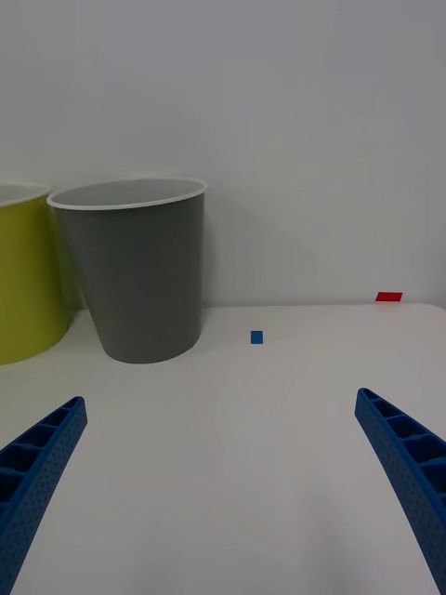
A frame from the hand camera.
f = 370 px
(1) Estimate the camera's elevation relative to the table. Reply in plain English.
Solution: The camera is at 0.316m.
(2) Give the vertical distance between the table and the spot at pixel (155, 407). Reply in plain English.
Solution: Its height is 0.000m.
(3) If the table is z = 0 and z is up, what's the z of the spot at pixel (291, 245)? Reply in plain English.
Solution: Its height is 0.111m.
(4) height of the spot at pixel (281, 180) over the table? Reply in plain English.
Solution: It's 0.218m up.
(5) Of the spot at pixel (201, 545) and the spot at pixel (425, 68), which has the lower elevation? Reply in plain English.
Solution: The spot at pixel (201, 545) is lower.
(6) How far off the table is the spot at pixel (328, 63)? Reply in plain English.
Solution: It's 0.372m up.
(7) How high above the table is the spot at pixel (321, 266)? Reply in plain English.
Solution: It's 0.072m up.
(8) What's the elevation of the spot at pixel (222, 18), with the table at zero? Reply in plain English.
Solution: Its height is 0.429m.
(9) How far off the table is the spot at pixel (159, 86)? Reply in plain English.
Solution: Its height is 0.354m.
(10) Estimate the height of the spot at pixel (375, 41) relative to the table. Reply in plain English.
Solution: It's 0.396m up.
